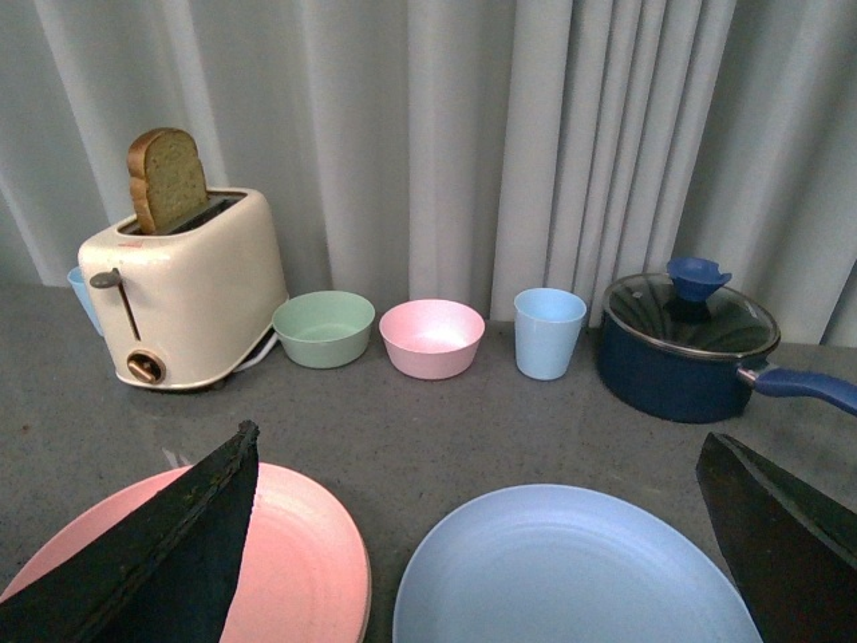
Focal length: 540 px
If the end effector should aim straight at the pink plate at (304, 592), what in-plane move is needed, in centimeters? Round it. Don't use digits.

left nine centimetres; down twenty-six centimetres

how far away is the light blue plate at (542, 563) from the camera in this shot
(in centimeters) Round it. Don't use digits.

thirty-eight centimetres

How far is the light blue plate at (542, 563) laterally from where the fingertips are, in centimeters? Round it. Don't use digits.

right seven centimetres

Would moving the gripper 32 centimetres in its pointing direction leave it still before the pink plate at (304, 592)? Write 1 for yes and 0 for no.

0

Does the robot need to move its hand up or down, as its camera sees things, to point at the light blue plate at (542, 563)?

down

